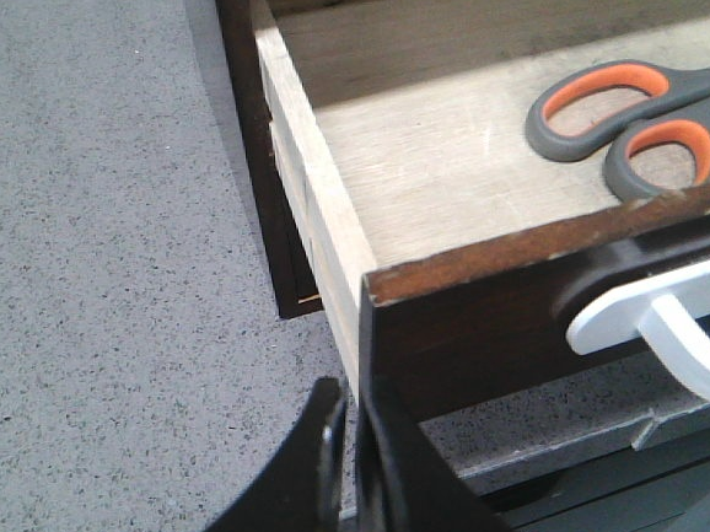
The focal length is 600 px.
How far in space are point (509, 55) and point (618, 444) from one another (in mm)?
206

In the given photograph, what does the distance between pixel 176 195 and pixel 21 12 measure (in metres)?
0.308

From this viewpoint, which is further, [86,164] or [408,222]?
[86,164]

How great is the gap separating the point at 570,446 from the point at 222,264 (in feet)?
0.729

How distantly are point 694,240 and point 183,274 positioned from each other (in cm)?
29.3

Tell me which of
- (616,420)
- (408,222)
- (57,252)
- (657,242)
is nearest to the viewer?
(657,242)

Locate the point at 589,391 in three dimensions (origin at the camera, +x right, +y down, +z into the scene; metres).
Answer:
(0.122, 0.065, 0.321)

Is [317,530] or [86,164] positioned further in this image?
[86,164]

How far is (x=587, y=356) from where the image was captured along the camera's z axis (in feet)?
0.607

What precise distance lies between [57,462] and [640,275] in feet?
0.921

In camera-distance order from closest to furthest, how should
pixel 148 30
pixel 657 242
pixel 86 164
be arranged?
pixel 657 242, pixel 86 164, pixel 148 30

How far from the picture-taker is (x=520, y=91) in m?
0.290

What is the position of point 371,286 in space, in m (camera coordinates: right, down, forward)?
(0.004, 0.005, 0.134)

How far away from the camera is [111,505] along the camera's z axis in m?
0.291

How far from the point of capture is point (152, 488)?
0.295 metres

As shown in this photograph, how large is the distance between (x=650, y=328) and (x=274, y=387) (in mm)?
209

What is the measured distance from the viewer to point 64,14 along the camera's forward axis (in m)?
0.564

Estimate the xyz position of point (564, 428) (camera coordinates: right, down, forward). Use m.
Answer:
(0.105, 0.081, 0.309)

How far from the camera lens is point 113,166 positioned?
1.429ft

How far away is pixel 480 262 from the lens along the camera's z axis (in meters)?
0.137

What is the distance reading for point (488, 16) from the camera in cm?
31.9

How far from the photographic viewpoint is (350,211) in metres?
0.172
